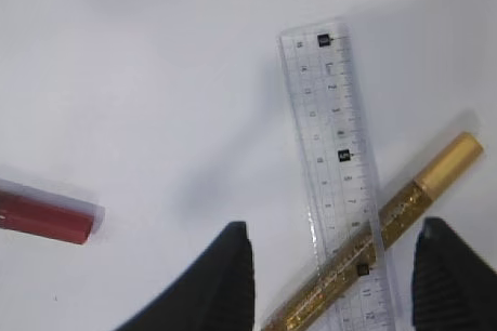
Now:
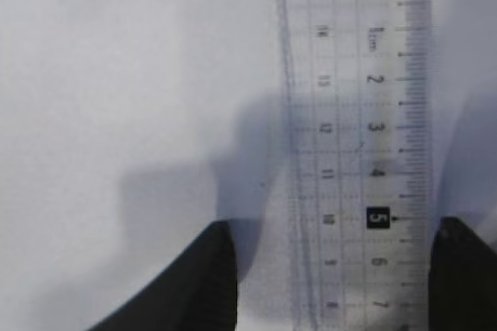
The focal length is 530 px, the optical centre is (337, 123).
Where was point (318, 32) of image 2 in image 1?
[302, 69]
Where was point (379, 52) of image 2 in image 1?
[332, 74]
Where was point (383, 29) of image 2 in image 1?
[332, 63]
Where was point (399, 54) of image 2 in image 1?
[341, 74]
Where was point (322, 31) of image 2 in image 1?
[303, 68]
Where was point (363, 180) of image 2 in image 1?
[333, 137]
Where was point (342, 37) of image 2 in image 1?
[313, 69]
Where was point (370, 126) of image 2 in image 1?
[333, 109]
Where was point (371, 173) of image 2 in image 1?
[337, 133]
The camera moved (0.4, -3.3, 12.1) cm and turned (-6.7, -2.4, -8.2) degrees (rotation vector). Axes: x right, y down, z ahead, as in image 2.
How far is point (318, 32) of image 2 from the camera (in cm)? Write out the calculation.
Match in image 1: (302, 69)
Lens distortion: small
Corrected for the turn = (302, 69) rotated by (6.7, 2.4, 8.2) degrees = (336, 3)
Disparity in y = 3 - 32 = -29 px
Pixels from centre = 3 - 123 = -120 px
Depth = (focal length * move down - pixels from centre * move ahead) / disparity = (530 * (-3.3) - (-120) * 12.1) / (-29) = (-1749 - (-1452)) / (-29) = -297 / (-29) = 10.2 cm
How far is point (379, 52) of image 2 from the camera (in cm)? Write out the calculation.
Match in image 1: (332, 74)
Lens distortion: small
Corrected for the turn = (332, 74) rotated by (6.7, 2.4, 8.2) degrees = (366, 12)
Disparity in y = 12 - 52 = -40 px
Pixels from centre = 12 - 123 = -111 px
Depth = (focal length * move down - pixels from centre * move ahead) / disparity = (530 * (-3.3) - (-111) * 12.1) / (-40) = (-1749 - (-1343.1)) / (-40) = -405.9 / (-40) = 10.1 cm
